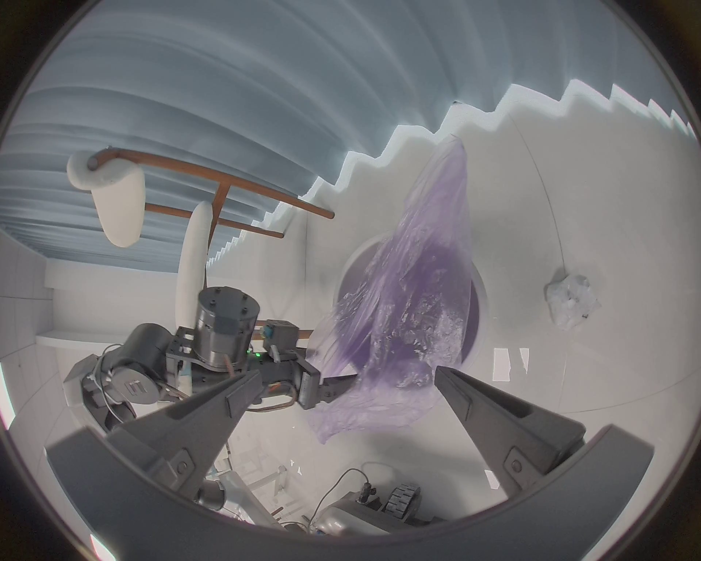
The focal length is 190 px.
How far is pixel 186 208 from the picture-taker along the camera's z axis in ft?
2.36

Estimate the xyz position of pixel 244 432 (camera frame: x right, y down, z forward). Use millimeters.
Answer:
(-876, 1266, 1197)

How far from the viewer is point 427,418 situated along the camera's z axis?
0.41 meters

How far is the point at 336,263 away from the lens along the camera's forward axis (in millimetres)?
647

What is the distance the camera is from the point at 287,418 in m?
0.79

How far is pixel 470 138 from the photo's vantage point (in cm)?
36.6

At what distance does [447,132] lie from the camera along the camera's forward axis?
406 millimetres

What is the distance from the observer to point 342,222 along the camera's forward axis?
2.098ft

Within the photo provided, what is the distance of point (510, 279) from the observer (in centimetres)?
32.5

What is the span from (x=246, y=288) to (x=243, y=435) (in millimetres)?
1319

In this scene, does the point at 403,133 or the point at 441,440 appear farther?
the point at 403,133

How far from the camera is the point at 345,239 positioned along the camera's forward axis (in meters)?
0.63

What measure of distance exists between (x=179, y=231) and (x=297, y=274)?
3.652ft

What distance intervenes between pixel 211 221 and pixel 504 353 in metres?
0.70

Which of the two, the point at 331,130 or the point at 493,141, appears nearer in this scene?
the point at 493,141

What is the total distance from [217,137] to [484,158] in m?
0.74

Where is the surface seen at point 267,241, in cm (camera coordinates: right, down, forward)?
(-44.4, -22.1, 97.3)

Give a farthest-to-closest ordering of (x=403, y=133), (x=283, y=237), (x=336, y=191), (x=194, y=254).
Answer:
(x=283, y=237) → (x=336, y=191) → (x=403, y=133) → (x=194, y=254)

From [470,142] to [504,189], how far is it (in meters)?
0.16

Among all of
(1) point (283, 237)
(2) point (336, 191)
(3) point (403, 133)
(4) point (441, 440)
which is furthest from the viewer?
(1) point (283, 237)

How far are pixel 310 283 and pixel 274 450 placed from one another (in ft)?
3.67

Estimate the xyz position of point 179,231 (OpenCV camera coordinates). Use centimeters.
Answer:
(-124.1, -37.1, 106.7)

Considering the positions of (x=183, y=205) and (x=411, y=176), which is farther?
(x=183, y=205)
